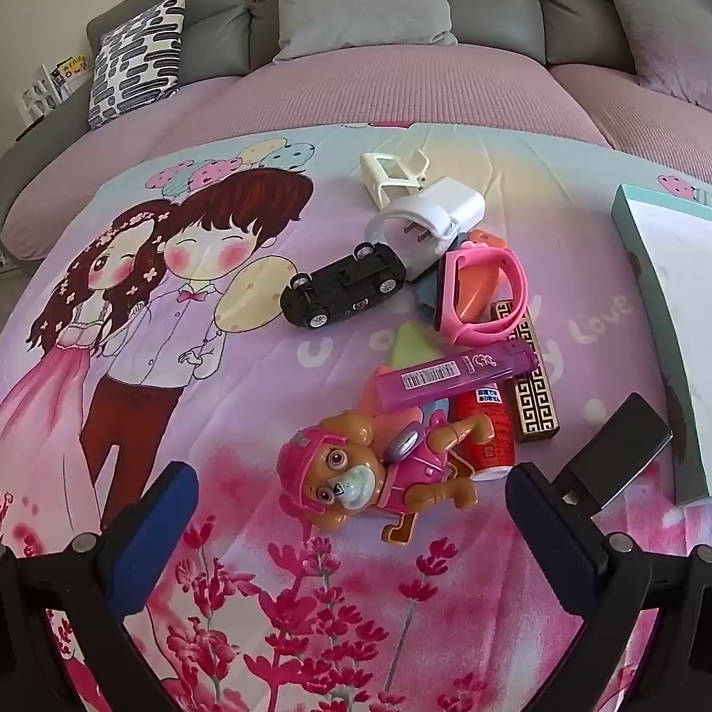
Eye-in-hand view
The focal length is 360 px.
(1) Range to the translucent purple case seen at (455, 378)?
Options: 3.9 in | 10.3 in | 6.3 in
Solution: 6.3 in
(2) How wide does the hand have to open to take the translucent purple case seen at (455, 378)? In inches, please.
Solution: 0.7 in
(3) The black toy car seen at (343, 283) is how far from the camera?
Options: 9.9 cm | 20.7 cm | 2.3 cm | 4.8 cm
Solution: 20.7 cm
